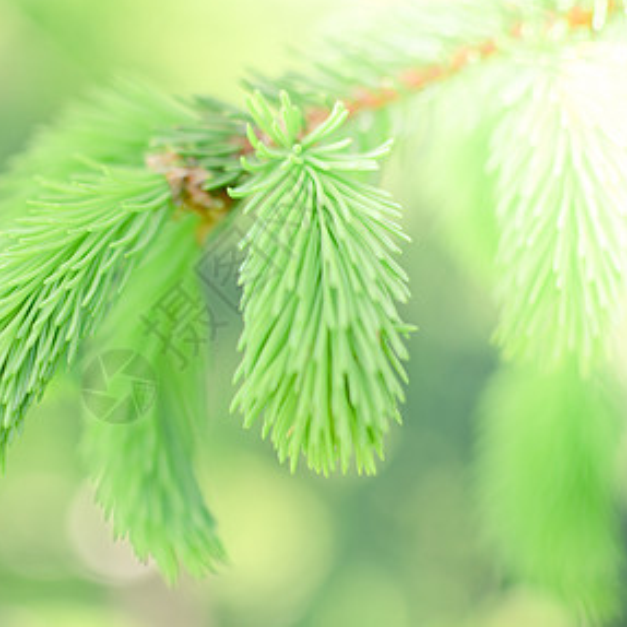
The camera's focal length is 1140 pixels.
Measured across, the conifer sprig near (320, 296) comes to 22 mm.
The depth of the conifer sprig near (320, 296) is 163 mm.
